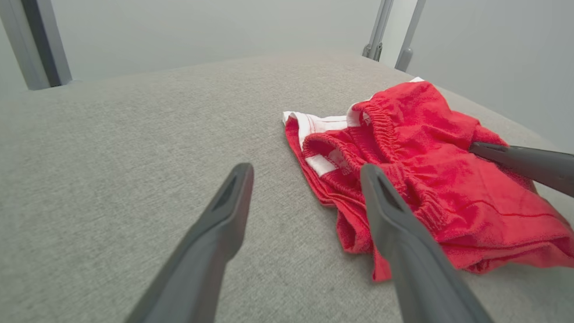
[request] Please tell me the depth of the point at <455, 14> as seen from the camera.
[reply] 103.1 centimetres
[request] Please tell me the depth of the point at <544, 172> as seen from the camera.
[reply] 17.6 centimetres
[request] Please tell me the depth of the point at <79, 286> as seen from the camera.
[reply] 14.0 centimetres
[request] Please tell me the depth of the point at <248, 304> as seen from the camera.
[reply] 14.2 centimetres
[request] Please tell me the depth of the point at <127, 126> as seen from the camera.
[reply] 24.0 centimetres
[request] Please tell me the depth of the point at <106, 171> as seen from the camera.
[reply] 19.7 centimetres
